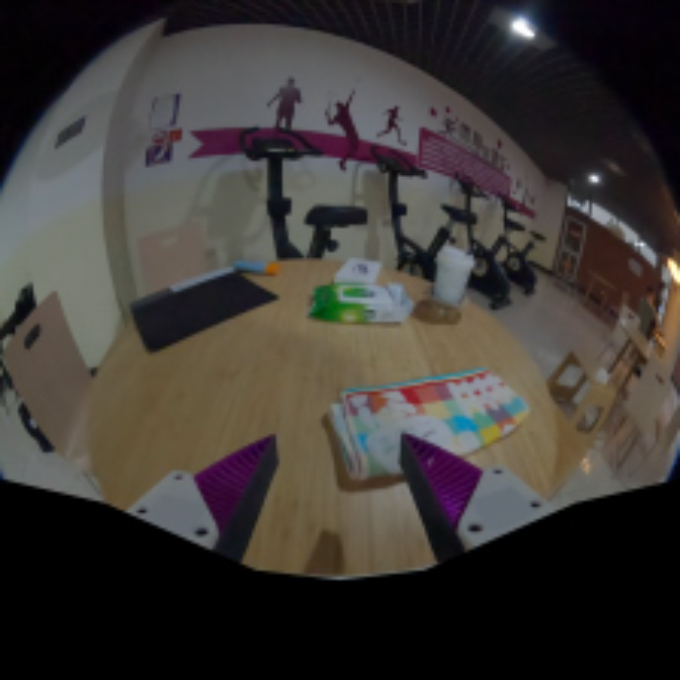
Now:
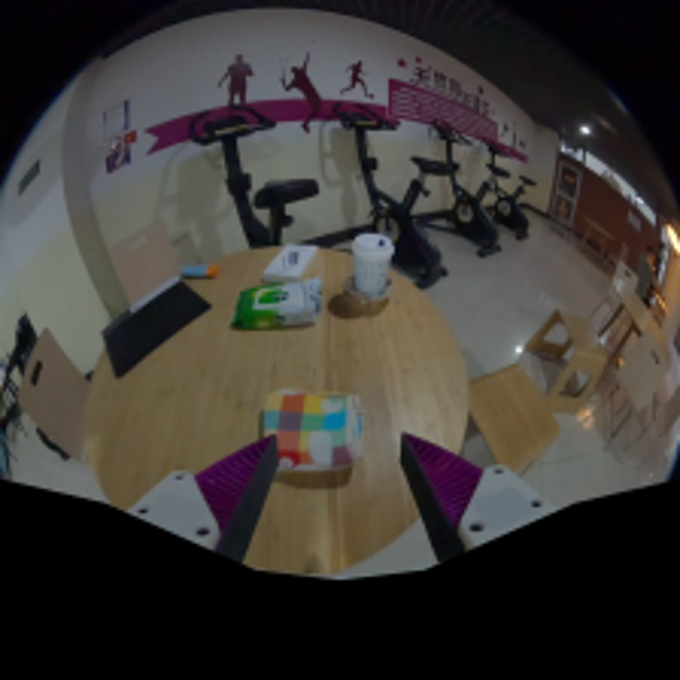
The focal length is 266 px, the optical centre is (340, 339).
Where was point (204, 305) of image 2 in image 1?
[269, 295]
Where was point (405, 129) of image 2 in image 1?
[431, 179]
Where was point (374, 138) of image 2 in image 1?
[403, 185]
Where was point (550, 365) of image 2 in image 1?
[562, 406]
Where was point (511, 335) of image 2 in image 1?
hidden
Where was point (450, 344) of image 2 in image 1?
[523, 352]
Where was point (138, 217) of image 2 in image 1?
[166, 221]
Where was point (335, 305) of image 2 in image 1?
[415, 312]
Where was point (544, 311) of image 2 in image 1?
[553, 360]
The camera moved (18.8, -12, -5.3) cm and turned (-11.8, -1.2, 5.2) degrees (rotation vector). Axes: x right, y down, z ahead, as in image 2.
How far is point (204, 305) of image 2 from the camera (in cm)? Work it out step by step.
In image 1: (269, 295)
Lens distortion: too large to triangulate
Depth ~ 63.0 cm
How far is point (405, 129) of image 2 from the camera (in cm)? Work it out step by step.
In image 1: (431, 179)
Lens distortion: too large to triangulate
Depth ~ 206.8 cm
